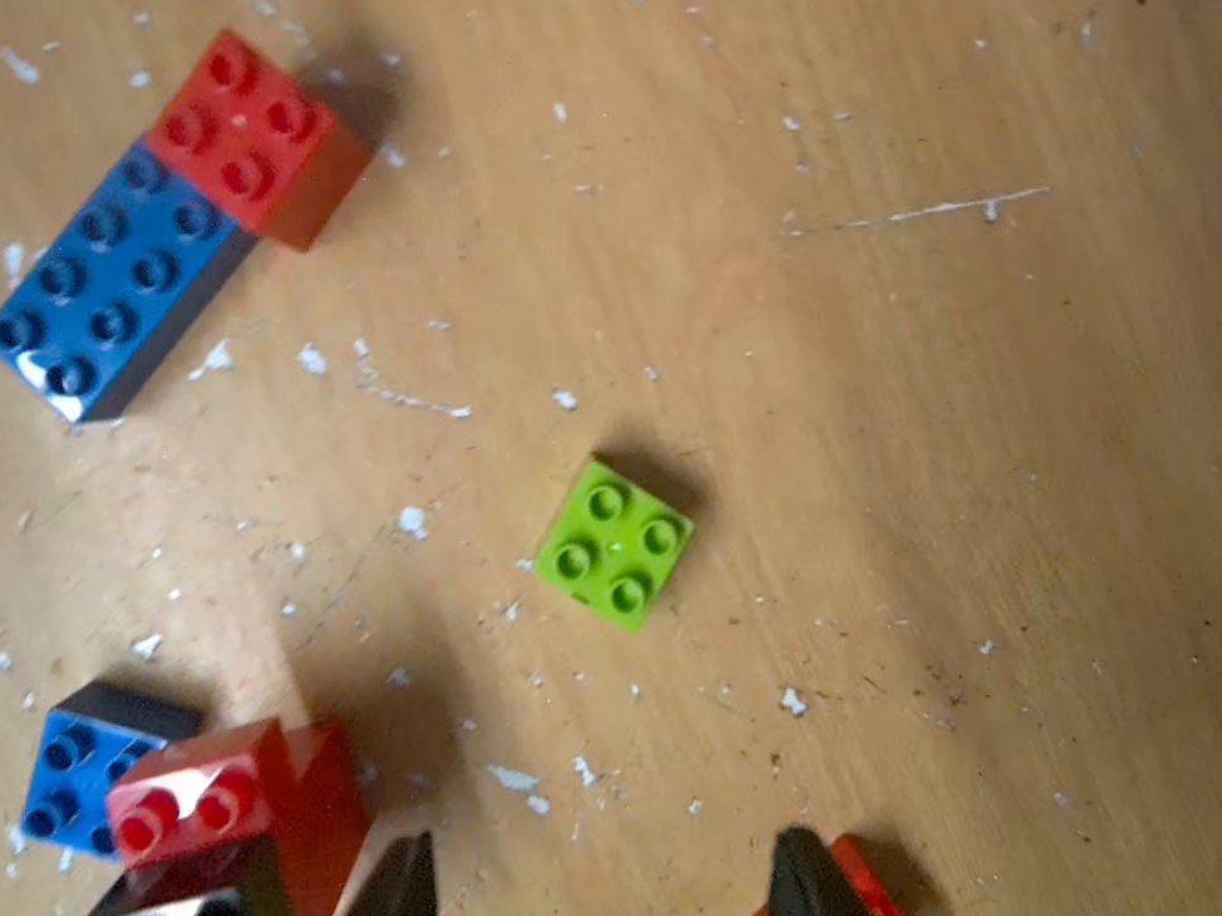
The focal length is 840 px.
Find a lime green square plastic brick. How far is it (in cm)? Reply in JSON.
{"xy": [619, 540], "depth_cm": 21.4}
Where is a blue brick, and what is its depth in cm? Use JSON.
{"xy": [142, 257], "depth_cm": 20.2}
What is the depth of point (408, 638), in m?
0.232
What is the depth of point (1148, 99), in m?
0.235
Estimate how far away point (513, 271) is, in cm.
22.9
